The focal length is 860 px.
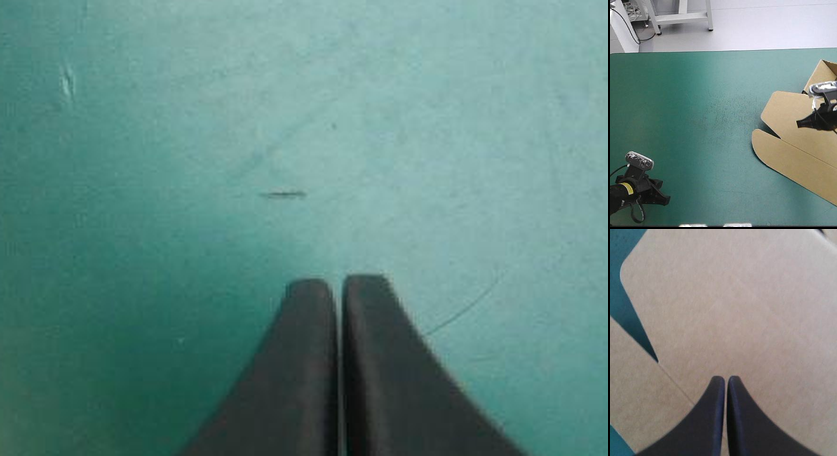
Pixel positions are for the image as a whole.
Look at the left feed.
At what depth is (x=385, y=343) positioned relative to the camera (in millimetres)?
98

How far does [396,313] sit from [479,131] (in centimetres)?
9.1

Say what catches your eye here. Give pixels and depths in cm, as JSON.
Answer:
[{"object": "teal-green cover", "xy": [512, 3], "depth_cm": 18.8}]

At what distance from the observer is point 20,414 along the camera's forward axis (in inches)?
6.89

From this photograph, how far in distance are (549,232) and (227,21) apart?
8.3cm

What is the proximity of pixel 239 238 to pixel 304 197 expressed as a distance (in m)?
0.016

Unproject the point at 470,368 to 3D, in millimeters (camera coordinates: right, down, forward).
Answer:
(34, 29, 183)

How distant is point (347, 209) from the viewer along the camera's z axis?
0.183 meters

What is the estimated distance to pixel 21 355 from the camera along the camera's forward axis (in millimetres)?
176

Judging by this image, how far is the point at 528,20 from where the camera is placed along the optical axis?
18.9 cm

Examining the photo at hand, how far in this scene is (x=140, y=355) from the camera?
178 millimetres

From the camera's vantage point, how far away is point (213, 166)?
0.181m

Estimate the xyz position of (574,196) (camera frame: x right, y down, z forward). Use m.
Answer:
(0.059, -0.007, 0.187)

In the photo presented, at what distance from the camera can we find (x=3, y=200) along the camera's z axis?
0.177 m

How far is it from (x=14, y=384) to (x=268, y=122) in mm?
71
